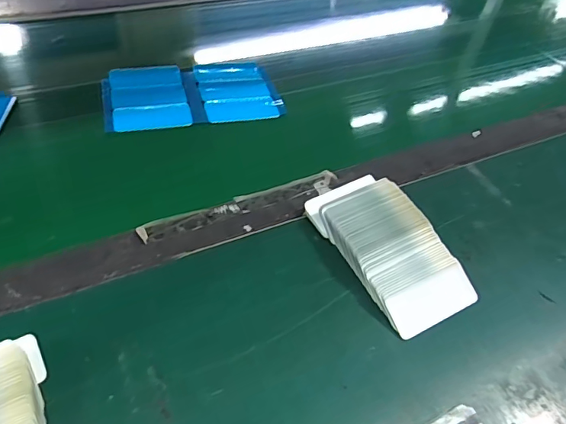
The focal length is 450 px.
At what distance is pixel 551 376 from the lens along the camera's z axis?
34.8 centimetres

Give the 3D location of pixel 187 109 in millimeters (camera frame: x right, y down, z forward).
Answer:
(-109, -117, 515)

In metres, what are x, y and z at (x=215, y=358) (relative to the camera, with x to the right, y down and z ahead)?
(-0.048, 0.105, 0.324)

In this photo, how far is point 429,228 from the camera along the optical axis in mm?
408

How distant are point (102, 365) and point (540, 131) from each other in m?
0.557

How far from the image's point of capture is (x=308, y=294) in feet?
1.215

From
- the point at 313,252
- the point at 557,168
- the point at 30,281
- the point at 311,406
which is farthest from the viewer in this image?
the point at 557,168

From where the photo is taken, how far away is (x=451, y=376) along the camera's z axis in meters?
0.335

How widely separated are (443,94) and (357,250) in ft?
6.721

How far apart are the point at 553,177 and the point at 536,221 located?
8.4cm

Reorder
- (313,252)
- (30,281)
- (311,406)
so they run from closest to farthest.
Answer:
(311,406) → (30,281) → (313,252)

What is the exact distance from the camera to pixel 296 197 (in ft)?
1.442

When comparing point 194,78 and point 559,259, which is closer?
point 559,259

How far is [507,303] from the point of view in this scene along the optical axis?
38.6 centimetres

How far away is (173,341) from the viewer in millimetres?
328

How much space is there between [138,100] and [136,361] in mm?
316

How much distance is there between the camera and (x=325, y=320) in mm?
360

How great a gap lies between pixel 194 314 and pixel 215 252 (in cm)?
6.2

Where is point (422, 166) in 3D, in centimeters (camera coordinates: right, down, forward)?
(15.3, -5.0, 49.8)

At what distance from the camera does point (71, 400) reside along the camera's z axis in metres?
0.292

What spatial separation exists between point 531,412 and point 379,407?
0.362 feet

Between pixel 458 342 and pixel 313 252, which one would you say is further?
pixel 313 252

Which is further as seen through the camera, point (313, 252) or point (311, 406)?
point (313, 252)
